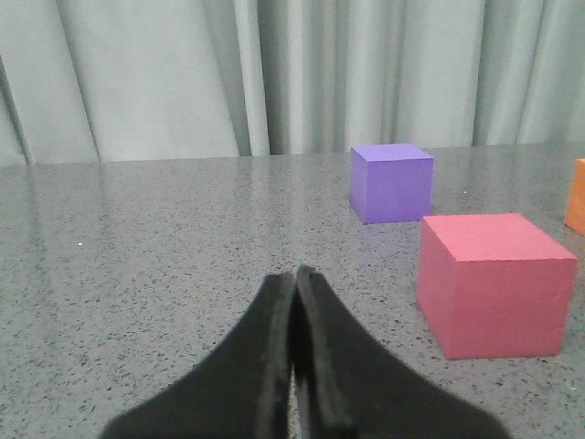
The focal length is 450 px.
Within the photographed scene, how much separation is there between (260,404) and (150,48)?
1.998 feet

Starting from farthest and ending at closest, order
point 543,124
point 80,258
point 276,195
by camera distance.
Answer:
point 543,124 → point 276,195 → point 80,258

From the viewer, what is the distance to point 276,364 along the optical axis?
76 mm

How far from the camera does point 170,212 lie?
17.69 inches

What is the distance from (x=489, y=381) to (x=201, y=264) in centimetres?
21.0

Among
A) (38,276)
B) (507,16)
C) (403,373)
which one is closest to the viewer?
(403,373)

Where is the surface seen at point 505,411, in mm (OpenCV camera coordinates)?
(97, 97, 207)

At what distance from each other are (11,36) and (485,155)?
64.2cm

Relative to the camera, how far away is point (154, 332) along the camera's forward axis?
26.7 centimetres

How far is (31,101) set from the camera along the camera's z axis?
0.599m

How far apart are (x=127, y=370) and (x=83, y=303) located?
84 mm

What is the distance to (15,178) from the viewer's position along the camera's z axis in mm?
574

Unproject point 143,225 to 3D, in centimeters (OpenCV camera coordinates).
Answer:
(-14.1, 2.5, 42.1)

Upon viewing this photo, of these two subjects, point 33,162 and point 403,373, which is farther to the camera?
point 33,162

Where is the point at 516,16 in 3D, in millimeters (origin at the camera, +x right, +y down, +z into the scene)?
(305, -248, 616)

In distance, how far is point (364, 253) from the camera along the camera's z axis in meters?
0.356

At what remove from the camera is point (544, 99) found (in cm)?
66.5

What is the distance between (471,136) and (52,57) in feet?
1.949

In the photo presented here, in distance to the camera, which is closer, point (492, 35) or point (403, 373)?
point (403, 373)

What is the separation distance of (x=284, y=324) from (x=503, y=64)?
66.8cm

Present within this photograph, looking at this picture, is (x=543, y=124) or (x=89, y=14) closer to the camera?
(x=89, y=14)

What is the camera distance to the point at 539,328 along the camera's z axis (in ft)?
0.768

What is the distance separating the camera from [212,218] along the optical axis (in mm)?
434
